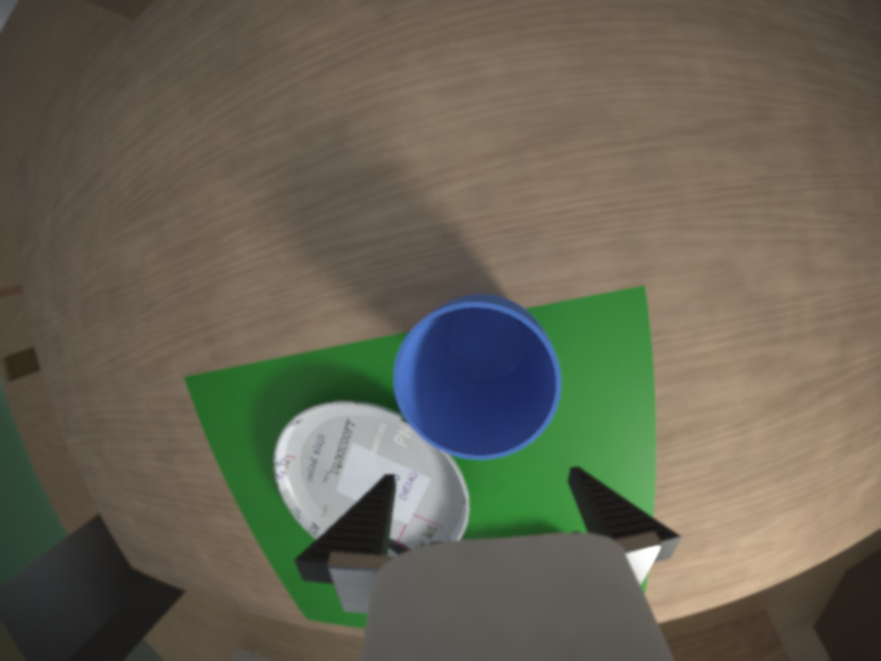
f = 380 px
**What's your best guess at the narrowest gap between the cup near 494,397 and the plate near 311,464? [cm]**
4.2cm

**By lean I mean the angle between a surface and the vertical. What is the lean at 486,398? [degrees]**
15 degrees

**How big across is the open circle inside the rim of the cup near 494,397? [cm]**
8.6cm

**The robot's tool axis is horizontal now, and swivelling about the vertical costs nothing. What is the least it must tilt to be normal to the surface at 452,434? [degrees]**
1 degree

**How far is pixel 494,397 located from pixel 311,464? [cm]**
19.8cm

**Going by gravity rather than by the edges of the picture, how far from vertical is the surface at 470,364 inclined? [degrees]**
89 degrees

